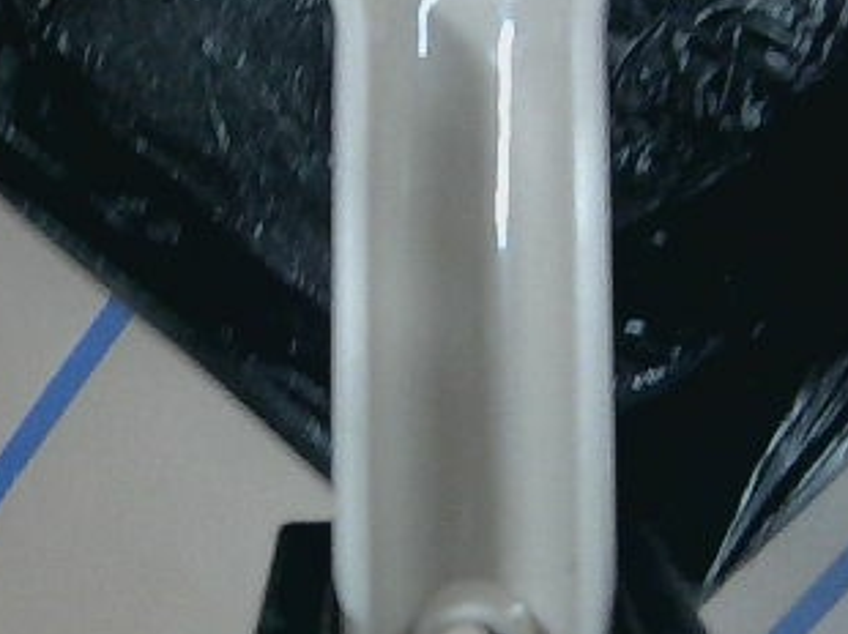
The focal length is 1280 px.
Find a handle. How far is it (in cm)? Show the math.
Location: (471, 94)
Edges: (336, 443), (612, 442)
Size in pixels = √((612 − 336)² + (443 − 442)²) = 276 px
Real size ≈ 3.1 cm
Depth = focal length × real size ÷ size in pixels = 1280 × 3.1 ÷ 276 = 14.4 cm
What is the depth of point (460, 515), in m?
0.148
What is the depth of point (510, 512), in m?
0.147
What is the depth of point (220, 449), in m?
0.420
